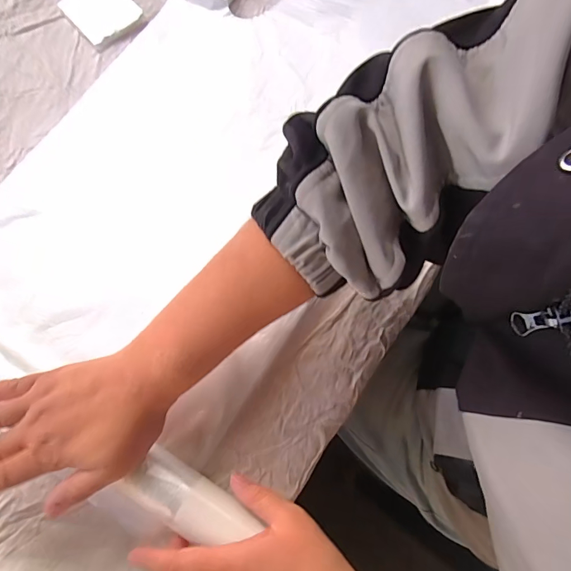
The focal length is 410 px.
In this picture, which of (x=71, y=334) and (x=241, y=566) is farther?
(x=71, y=334)

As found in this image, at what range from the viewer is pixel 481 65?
20.6 cm

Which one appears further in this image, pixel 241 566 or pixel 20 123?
pixel 20 123

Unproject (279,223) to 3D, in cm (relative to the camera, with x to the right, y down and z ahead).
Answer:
(-0.4, -3.4, 23.5)

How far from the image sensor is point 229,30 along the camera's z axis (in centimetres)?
43.7

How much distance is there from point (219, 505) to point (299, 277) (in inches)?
6.67

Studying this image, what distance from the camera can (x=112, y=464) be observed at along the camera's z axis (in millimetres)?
243

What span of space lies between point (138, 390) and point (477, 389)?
209mm

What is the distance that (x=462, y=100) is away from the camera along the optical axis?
190mm

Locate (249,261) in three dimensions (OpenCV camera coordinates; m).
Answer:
(-0.022, -0.012, 0.240)

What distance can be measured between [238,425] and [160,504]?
0.258 ft

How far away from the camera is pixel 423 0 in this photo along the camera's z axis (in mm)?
432

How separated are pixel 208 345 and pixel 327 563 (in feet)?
0.492

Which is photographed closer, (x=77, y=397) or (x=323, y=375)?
(x=77, y=397)

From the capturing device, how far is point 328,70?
1.357ft

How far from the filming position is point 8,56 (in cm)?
43.8

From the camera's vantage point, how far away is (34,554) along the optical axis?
281 mm

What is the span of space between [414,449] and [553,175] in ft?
1.088

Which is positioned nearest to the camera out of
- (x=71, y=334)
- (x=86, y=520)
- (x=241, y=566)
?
(x=241, y=566)

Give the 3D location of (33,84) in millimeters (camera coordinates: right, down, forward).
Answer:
(-261, -205, 424)

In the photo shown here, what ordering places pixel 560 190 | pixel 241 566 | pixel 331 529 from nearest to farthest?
pixel 560 190, pixel 241 566, pixel 331 529

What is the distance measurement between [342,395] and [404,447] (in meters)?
0.143

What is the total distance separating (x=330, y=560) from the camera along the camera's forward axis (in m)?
0.237
